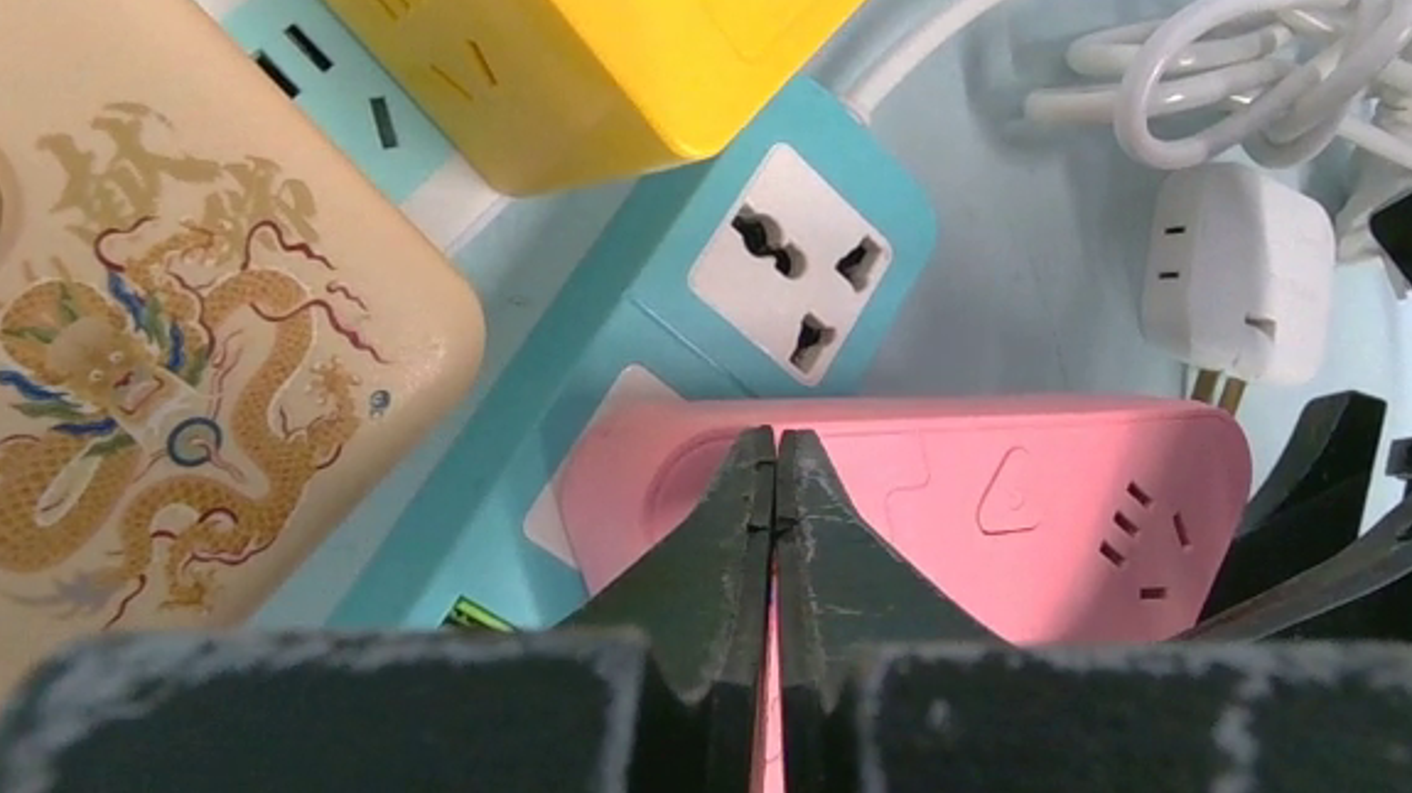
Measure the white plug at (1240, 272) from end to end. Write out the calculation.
Actual size ≈ 6.0 cm
Edge pixels: (1225, 376), (1256, 168)
Size in the image = √((1256 − 1225)² + (376 − 168)²) = 210 px
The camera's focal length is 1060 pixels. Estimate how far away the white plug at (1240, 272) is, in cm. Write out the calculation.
Depth = focal length × actual size ÷ size in the image = 1060 × 6.0 ÷ 210 = 30.3 cm
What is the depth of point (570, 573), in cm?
17.2
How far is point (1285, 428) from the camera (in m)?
0.329
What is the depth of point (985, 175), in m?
0.262
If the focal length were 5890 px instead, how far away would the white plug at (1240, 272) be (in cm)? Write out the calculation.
Depth = focal length × actual size ÷ size in the image = 5890 × 6.0 ÷ 210 = 168.3 cm
